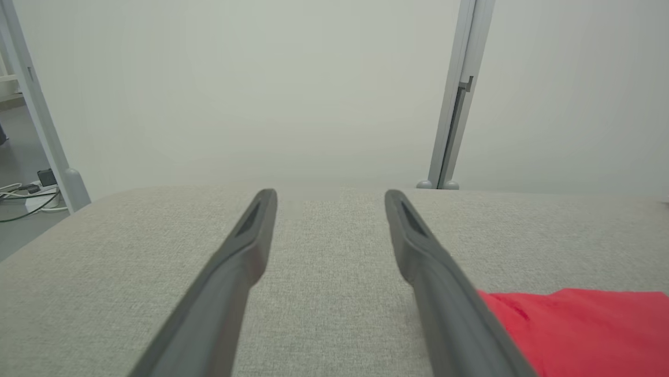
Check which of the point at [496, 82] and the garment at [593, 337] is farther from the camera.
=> That's the point at [496, 82].
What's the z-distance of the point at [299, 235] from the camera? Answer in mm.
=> 323 mm from the camera.
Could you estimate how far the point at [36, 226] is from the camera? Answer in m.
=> Estimated at 0.971 m.
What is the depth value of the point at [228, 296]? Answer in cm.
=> It's 6.8 cm away.
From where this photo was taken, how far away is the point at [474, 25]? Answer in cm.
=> Roughly 56.6 cm from the viewpoint.
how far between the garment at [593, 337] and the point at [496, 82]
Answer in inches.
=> approx 23.0 in
